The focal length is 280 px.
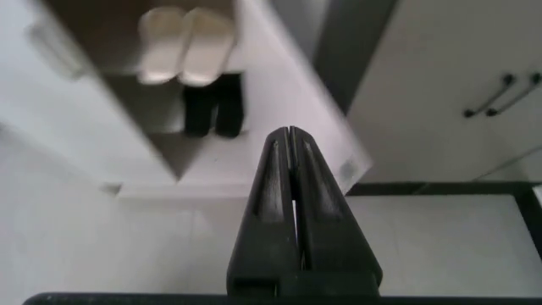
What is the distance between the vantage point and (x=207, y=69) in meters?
0.517

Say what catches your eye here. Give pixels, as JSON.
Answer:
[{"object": "door", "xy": [295, 93]}]

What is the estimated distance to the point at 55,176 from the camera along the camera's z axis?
1050 mm

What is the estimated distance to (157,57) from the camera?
53.2 centimetres

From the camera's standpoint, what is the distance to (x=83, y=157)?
75.8 cm

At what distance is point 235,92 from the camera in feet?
2.428

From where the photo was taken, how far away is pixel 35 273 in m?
0.889

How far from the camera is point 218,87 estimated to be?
0.746 m

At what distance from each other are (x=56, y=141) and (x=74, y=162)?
0.369ft

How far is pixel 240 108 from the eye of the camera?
72.6 cm

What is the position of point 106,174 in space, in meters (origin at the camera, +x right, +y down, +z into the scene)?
(-0.516, 0.074, 0.874)

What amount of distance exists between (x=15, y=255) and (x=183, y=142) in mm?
667

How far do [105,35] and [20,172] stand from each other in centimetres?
84.6

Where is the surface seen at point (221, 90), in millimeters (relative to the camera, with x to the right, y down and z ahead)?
(-127, -165, 743)

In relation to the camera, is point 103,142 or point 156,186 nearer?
point 103,142

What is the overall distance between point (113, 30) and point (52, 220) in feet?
2.568
